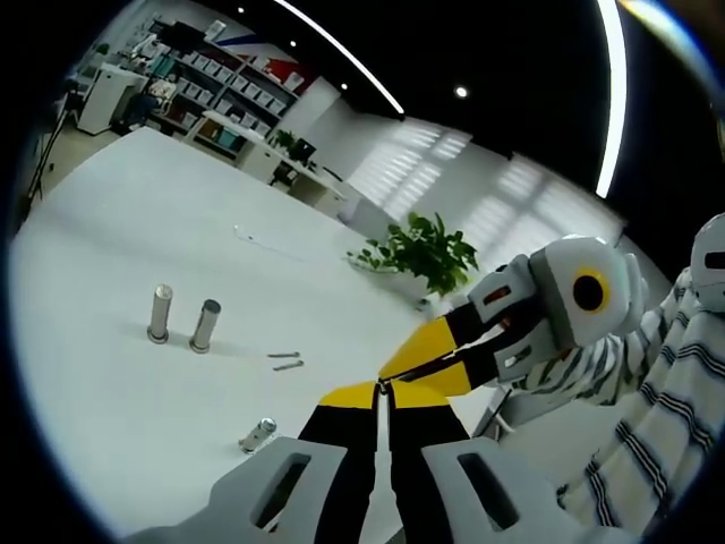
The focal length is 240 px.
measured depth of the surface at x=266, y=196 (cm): 81.0
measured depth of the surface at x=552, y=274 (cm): 13.0
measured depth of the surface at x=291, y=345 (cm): 32.8
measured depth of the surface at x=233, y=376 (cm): 21.4
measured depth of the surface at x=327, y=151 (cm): 482.3
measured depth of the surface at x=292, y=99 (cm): 368.9
